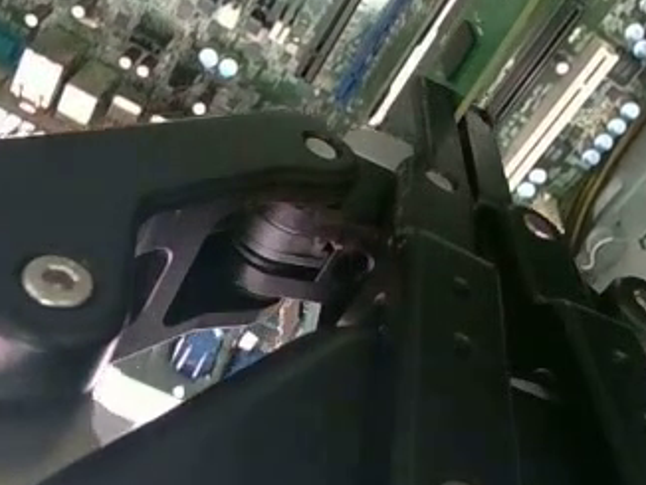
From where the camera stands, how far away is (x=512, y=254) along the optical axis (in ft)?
0.396

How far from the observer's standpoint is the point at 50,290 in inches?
2.88

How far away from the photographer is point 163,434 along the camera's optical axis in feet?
0.226

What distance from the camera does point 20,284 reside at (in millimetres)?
72

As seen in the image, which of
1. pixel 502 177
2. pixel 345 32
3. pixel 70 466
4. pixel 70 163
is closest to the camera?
pixel 70 466

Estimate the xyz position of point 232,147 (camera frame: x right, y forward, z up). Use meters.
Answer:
(-0.012, 0.103, 0.013)

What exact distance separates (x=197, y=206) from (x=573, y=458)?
5.1 cm

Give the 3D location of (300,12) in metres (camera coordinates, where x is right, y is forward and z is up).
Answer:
(-0.009, 0.326, 0.097)

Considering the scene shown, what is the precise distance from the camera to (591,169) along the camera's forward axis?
1.152ft

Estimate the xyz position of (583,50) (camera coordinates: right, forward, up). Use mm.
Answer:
(110, 317, 81)

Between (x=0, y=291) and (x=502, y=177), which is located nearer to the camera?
(x=0, y=291)

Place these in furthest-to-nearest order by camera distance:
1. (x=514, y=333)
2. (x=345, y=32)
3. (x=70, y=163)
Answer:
(x=345, y=32) > (x=514, y=333) > (x=70, y=163)

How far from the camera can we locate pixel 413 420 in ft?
0.234

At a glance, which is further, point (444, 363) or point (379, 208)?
point (379, 208)

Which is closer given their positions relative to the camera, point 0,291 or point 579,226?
point 0,291

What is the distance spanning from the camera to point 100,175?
0.288 ft

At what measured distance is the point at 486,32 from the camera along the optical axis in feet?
0.524

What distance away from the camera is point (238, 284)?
10.9cm

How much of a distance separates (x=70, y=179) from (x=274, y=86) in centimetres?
27.2

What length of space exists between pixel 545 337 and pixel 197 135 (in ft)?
0.171

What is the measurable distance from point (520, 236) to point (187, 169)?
2.24 inches

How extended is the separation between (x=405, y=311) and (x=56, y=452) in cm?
3.6

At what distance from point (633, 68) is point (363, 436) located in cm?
28.7
